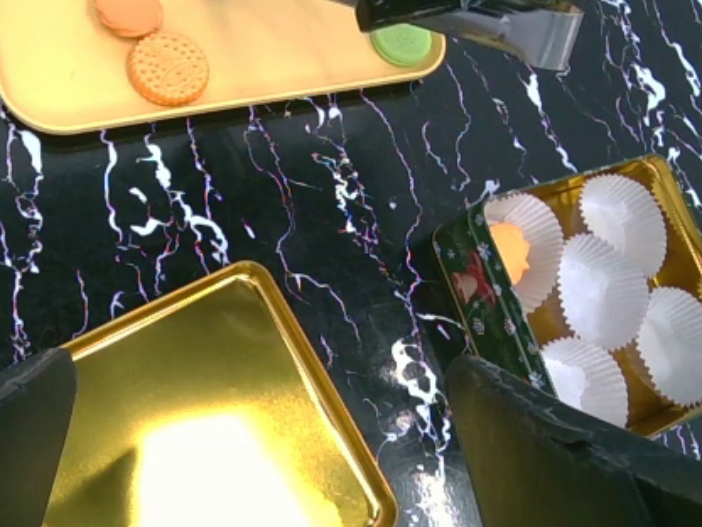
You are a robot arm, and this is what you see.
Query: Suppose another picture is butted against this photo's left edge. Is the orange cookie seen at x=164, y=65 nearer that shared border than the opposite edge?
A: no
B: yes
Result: B
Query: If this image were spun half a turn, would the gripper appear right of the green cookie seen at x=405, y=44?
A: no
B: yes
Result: B
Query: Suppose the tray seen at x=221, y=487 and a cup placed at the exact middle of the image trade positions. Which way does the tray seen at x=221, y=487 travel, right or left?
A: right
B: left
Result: A
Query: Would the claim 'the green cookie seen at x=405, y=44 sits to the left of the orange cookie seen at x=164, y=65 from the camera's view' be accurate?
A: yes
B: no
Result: B
